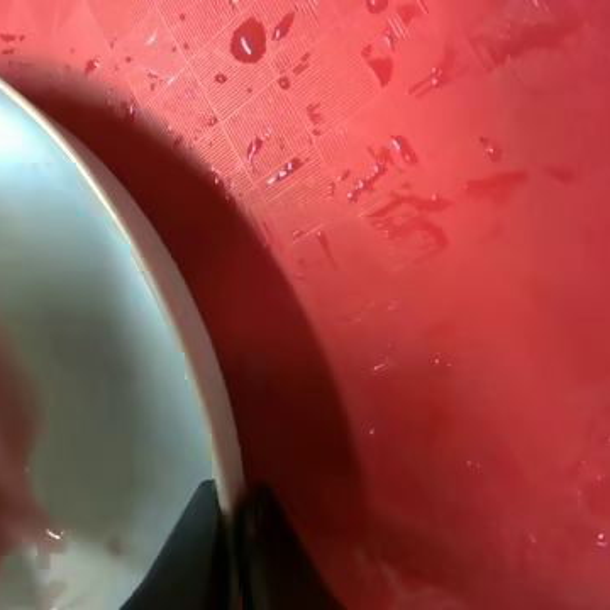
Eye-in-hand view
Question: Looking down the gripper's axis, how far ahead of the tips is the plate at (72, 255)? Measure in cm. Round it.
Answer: In the gripper's forward direction, the gap from the tips to the plate at (72, 255) measures 3 cm.

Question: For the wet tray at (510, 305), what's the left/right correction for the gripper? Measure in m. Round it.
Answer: The side offset from the fingertips to the wet tray at (510, 305) works out to 0.04 m to the right.

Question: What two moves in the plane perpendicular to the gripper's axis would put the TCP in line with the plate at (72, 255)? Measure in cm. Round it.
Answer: To line the gripper up with the plate at (72, 255) in its own frame, it should move 3 cm to the left and 3 cm up.

